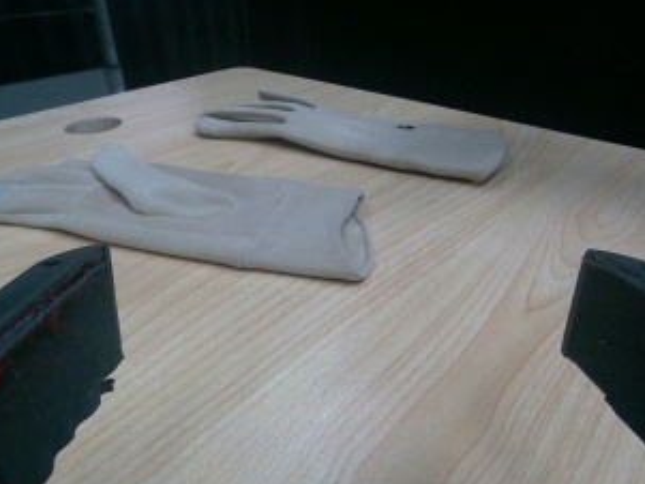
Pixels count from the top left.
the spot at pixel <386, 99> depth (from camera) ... 18.9 in.
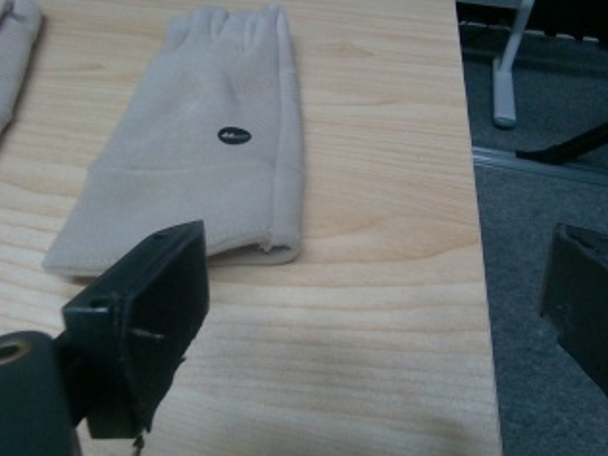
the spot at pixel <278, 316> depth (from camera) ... 5.5 in.
